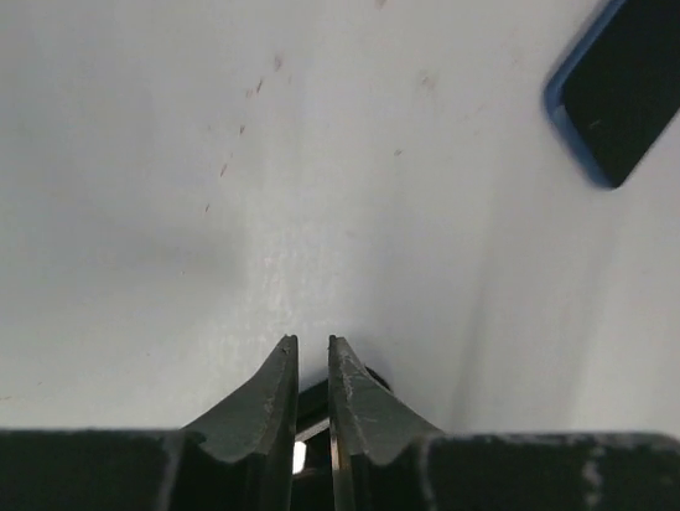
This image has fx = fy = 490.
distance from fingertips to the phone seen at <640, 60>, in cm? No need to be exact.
22cm
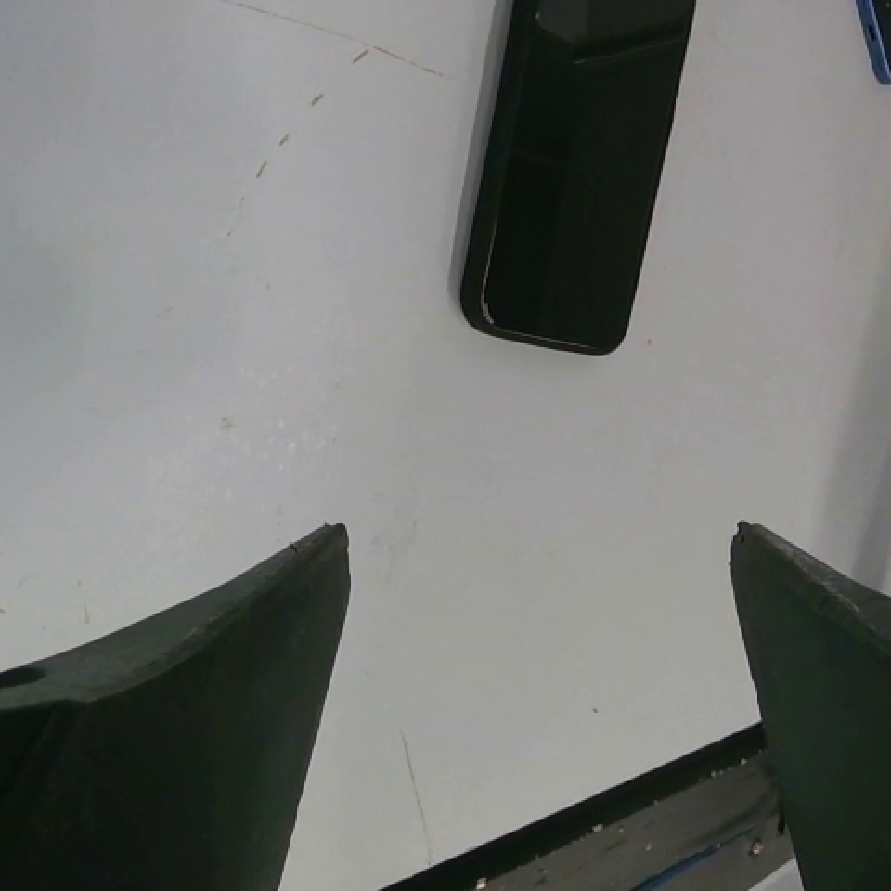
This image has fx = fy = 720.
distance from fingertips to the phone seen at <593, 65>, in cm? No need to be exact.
19cm
